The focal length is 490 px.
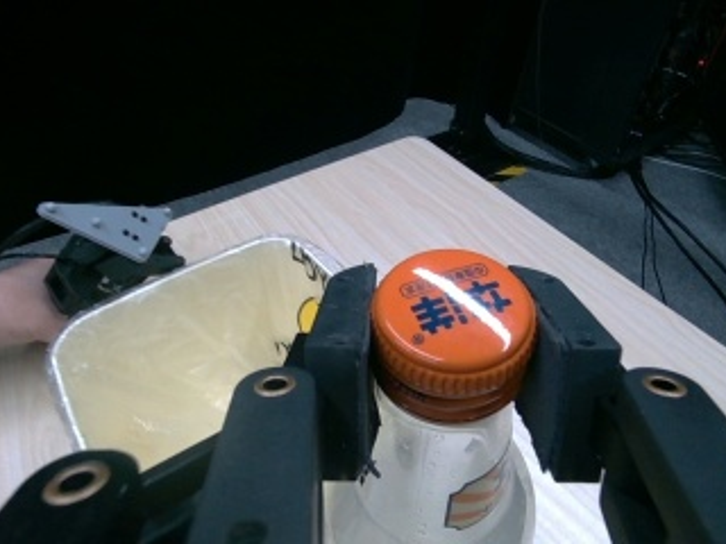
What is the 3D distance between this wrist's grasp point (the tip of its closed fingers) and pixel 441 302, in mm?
29

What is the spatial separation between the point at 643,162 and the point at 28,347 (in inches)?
78.17

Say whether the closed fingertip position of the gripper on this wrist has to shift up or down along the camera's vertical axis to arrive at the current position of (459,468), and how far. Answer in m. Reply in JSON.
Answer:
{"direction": "down", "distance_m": 0.028}

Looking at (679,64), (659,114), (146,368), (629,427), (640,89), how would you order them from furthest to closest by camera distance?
(659,114) → (679,64) → (640,89) → (146,368) → (629,427)

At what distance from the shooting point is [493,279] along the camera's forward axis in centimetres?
8.7

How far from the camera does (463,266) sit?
0.295 ft

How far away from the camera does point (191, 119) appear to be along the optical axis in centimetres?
131.2

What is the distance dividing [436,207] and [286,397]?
55.3 cm

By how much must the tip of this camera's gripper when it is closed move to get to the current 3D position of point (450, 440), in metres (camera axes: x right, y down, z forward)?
(-0.002, 0.022, -0.029)

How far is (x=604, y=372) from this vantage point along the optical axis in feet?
0.230

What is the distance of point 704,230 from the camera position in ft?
5.027

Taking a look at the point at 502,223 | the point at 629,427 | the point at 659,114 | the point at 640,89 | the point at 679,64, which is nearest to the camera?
the point at 629,427

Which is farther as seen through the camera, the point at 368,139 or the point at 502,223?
the point at 368,139

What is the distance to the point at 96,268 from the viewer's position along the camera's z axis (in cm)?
38.0

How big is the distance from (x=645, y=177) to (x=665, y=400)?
1984 mm

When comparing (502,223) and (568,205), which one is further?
(568,205)

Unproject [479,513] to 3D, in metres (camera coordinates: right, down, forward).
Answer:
(0.022, 0.046, 0.092)

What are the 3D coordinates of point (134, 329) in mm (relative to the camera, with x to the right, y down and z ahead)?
(-141, 36, 317)

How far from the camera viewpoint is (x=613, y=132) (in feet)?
5.329

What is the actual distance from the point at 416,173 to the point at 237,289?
1.207 ft

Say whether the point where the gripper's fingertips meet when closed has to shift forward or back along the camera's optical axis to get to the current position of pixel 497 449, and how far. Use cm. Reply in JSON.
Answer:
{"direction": "back", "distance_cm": 2.4}

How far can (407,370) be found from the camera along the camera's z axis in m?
0.076

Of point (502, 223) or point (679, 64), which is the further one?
point (679, 64)

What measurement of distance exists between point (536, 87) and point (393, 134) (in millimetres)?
548

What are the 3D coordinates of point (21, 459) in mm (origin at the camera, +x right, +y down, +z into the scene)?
(-253, 139, 383)

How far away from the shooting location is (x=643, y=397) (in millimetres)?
63
